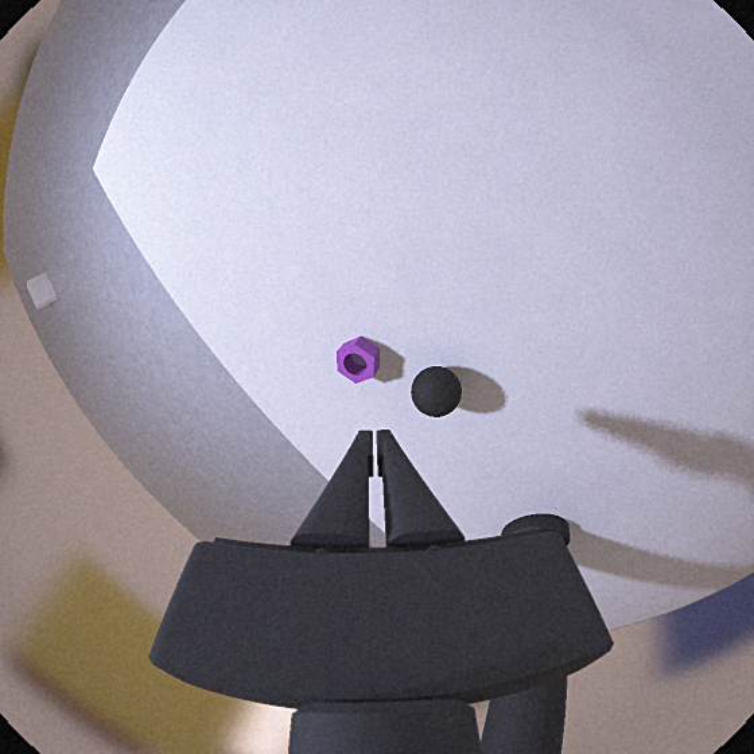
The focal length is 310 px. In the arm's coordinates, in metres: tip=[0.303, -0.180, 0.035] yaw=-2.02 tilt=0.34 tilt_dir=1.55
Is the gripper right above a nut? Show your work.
Nut: pixel (354, 368)
Going straight down, the gripper lands at: (415, 346)
Offset right in the picture: about -0.051 m
Offset up in the picture: about -0.023 m
Picture right, in the arm's axes = (cos(yaw), sin(yaw)) = (cos(-2.02), sin(-2.02)) = (-0.434, -0.901)
Picture up, in the arm's axes = (-sin(yaw), cos(yaw)) = (0.901, -0.434)
Move = offset right * picture right + offset up * picture up = -0.051 * (-0.434, -0.901) + (-0.023) * (0.901, -0.434) = (0.001, 0.056) m
New position = tip + move = (0.303, -0.180) + (0.001, 0.056) = (0.304, -0.124) m
Length of the move = sqrt(0.001^2 + 0.056^2) = 0.056 m
Lined up (within 0.02 m)? 0.056 >= 0.02, so no
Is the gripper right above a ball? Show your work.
Ball: pixel (436, 391)
Going straight down, the gripper lands at: (415, 346)
Offset right in the picture: about 0.023 m
Offset up in the picture: about -0.016 m
Picture right, in the arm's axes = (cos(yaw), sin(yaw)) = (cos(-2.02), sin(-2.02)) = (-0.434, -0.901)
Picture up, in the arm's axes = (-sin(yaw), cos(yaw)) = (0.901, -0.434)
Move = offset right * picture right + offset up * picture up = 0.023 * (-0.434, -0.901) + (-0.016) * (0.901, -0.434) = (-0.024, -0.014) m
New position = tip + move = (0.303, -0.180) + (-0.024, -0.014) = (0.279, -0.194) m
Length of the move = sqrt((-0.024)^2 + (-0.014)^2) = 0.028 m
Lined up (within 0.02 m)? 0.028 >= 0.02, so no
